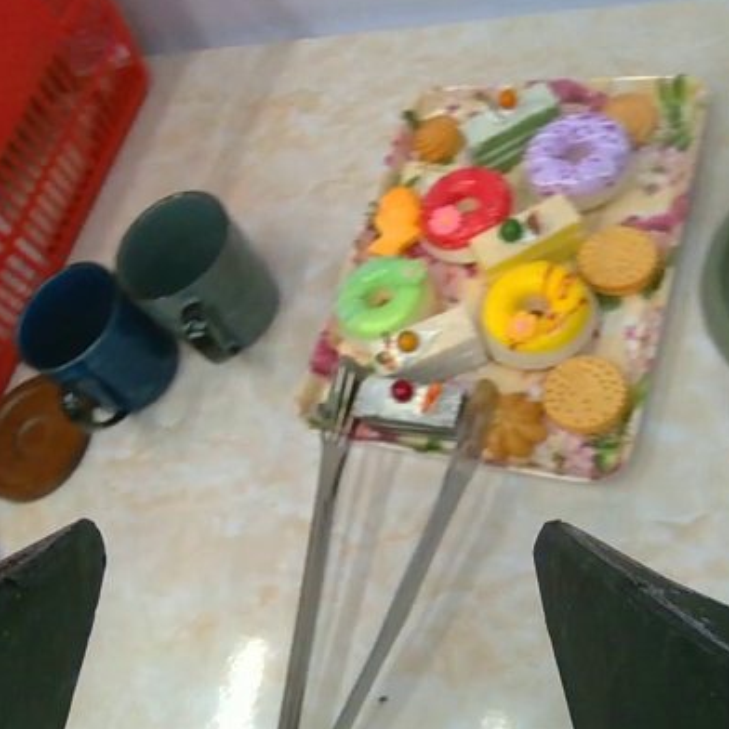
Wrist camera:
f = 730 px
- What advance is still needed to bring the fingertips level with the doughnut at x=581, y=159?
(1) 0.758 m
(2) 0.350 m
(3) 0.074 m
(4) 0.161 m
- (2)
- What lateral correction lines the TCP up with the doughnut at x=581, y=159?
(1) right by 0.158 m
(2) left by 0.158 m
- (1)
